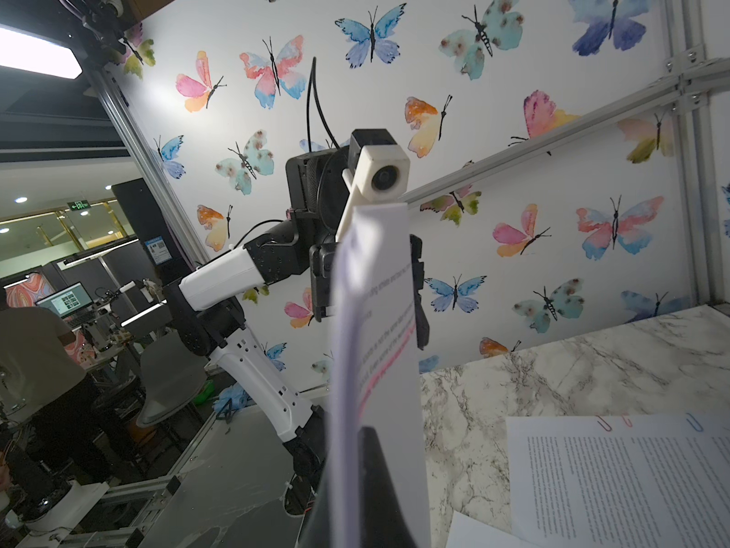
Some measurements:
Find the depth of pixel column 257, row 510.
[A] 942 mm
[B] 601 mm
[C] 384 mm
[D] 1476 mm
[B] 601 mm
the depth at pixel column 638, row 139?
[A] 608 mm
[B] 346 mm
[A] 608 mm
How far is pixel column 188, row 331 from where the picture was taken?
[A] 463 mm
[B] 2074 mm
[C] 980 mm
[D] 4388 mm
[A] 463 mm
distance from pixel column 494, row 92 to pixel column 188, row 331?
[A] 694 mm
[B] 413 mm
[A] 694 mm
What's the z-distance of pixel column 494, row 92 from the camera?
[A] 150 mm
[B] 623 mm
[C] 1269 mm
[D] 306 mm
[B] 623 mm
How far from the camera would you say pixel column 659, row 240 is?
[A] 1471 mm
[B] 445 mm
[C] 663 mm
[D] 988 mm
[C] 663 mm
distance pixel column 257, row 510 and pixel column 659, row 240
[A] 961 mm
[B] 1435 mm
[C] 643 mm
[A] 961 mm
